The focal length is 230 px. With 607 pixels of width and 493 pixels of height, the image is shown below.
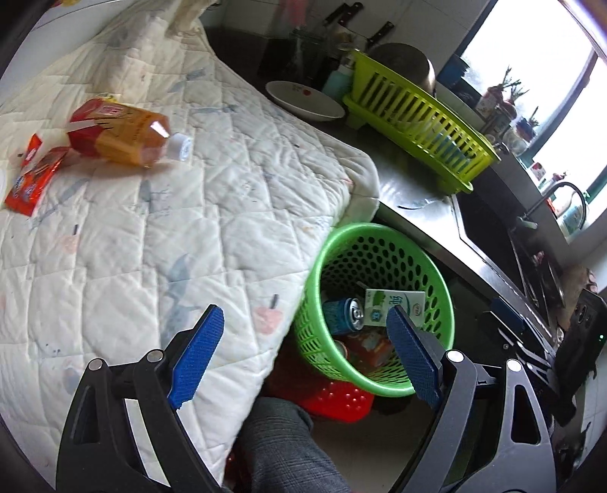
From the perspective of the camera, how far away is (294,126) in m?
0.377

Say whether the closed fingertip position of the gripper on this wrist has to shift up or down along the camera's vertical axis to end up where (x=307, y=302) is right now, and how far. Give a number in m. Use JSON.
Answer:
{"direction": "down", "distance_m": 0.031}

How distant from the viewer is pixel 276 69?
543mm

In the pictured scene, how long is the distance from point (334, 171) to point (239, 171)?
0.141 m

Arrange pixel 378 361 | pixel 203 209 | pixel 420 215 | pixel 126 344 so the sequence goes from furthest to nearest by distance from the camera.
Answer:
pixel 420 215 → pixel 378 361 → pixel 203 209 → pixel 126 344

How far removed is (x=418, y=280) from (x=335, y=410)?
0.325m

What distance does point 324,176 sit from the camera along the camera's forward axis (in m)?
0.324

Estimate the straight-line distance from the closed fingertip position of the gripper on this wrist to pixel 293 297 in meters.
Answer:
0.088

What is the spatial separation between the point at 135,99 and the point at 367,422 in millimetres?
1087

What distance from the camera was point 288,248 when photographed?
9.37 inches

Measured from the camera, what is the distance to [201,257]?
0.642 feet

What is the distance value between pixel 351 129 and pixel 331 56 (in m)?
0.296

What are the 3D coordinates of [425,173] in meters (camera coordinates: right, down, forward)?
(0.312, -0.188, 0.535)

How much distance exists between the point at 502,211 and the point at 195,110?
1067mm

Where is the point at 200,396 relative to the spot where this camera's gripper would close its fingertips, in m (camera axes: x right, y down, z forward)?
(-0.078, 0.078, 0.004)

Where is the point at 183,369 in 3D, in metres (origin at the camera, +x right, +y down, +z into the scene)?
(-0.044, 0.045, 0.068)

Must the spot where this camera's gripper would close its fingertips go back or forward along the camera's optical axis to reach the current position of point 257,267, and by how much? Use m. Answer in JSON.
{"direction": "forward", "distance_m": 0.083}

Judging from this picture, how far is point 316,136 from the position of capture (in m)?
0.384

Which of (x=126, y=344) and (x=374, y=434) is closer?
(x=126, y=344)

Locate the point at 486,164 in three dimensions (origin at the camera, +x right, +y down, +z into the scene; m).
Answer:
(0.437, -0.195, 0.414)

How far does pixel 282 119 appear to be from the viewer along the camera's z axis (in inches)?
14.80

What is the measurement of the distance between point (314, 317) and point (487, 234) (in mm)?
649

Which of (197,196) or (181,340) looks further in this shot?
(197,196)

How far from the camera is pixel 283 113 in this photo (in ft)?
1.260

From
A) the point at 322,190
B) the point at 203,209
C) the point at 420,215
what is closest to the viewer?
the point at 203,209

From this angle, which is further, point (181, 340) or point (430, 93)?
point (430, 93)

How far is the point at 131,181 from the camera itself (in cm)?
20.4
